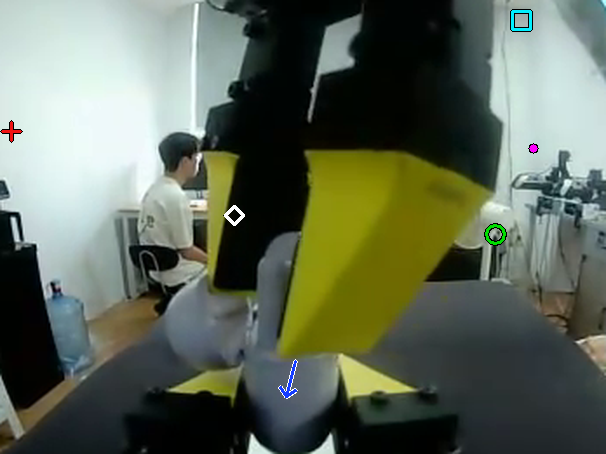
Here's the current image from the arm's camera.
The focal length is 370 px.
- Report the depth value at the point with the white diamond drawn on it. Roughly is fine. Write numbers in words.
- Nine centimetres.
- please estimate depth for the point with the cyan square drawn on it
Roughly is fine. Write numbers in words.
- Two hundred thirty-eight centimetres.
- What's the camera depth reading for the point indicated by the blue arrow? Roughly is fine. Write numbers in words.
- Eight centimetres.
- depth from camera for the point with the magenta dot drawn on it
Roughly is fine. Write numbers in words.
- Two hundred fifty-six centimetres.
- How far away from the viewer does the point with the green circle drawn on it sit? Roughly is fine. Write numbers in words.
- One hundred thirty-eight centimetres.
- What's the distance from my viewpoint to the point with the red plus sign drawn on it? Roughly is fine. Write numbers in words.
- One hundred forty-six centimetres.
